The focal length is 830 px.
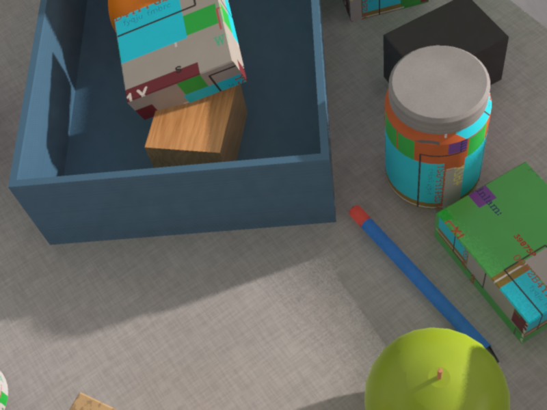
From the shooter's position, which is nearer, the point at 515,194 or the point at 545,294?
the point at 545,294

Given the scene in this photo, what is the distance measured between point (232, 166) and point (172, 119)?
0.084m

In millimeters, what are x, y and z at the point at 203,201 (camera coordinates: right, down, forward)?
(-45, -2, 535)

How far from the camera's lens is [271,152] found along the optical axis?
0.594 meters

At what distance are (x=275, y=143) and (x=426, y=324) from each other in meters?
0.172

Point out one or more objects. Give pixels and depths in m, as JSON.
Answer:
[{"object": "jar", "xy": [436, 126], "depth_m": 0.478}, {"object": "pen", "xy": [418, 278], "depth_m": 0.522}, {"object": "box", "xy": [178, 53], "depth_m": 0.557}]

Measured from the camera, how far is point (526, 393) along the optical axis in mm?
486

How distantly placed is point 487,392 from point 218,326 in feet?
0.595

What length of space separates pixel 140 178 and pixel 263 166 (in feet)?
0.251

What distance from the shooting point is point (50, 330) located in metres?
0.545

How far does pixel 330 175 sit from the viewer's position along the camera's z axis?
0.512 m

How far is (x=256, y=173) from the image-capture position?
1.671 feet

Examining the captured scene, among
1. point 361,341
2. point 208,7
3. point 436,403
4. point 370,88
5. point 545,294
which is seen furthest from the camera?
point 370,88

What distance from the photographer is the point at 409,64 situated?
19.58 inches

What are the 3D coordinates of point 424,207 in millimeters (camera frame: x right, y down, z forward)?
(100, 2, 551)

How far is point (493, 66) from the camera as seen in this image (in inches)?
23.11

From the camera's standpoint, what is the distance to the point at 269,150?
1.953ft

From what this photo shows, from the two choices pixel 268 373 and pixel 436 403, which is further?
pixel 268 373
